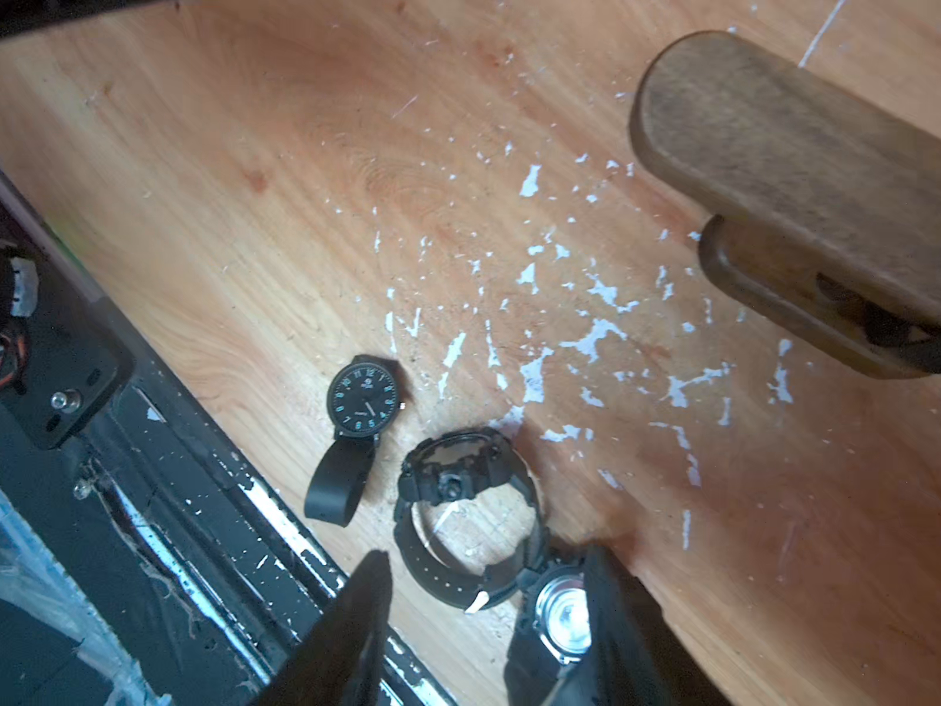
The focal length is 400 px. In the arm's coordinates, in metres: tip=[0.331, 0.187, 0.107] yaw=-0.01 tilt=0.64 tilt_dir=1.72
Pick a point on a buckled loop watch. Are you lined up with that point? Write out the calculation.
Buckled loop watch: at (470, 483)
Where the gripper would land, going straight down: (515, 495)
Gap right in the image ≈ -0.018 m
Gap up in the image ≈ 0.008 m
Image right, in the arm's axes = (cos(yaw), sin(yaw)) = (cos(-0.01), sin(-0.01)) = (1.000, -0.010)
Image up, in the arm's axes = (-sin(yaw), cos(yaw)) = (0.010, 1.000)
Move = gap right × image right + gap up × image up = -0.018 × (1.000, -0.010) + 0.008 × (0.010, 1.000) = (-0.018, 0.008) m
Target = tip + move = (0.331, 0.187) + (-0.018, 0.008) = (0.313, 0.195) m
Length of the move = √((-0.018)² + 0.008²) = 0.01970 m
Lined up (within 0.02 m)? 0.01970 < 0.02, so yes
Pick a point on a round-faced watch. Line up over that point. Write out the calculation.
Round-faced watch: at (362, 393)
Where the gripper would land, going straight down: (515, 495)
Gap right in the image ≈ -0.072 m
Gap up in the image ≈ 0.043 m
Image right, in the arm's axes = (cos(yaw), sin(yaw)) = (cos(-0.01), sin(-0.01)) = (1.000, -0.010)
Image up, in the arm's axes = (-sin(yaw), cos(yaw)) = (0.010, 1.000)
Move = gap right × image right + gap up × image up = -0.072 × (1.000, -0.010) + 0.043 × (0.010, 1.000) = (-0.072, 0.044) m
Target = tip + move = (0.331, 0.187) + (-0.072, 0.044) = (0.259, 0.231) m
Length of the move = √((-0.072)² + 0.044²) = 0.084 m
Lined up already (within 0.02 m)? 0.084 ≥ 0.02, so no
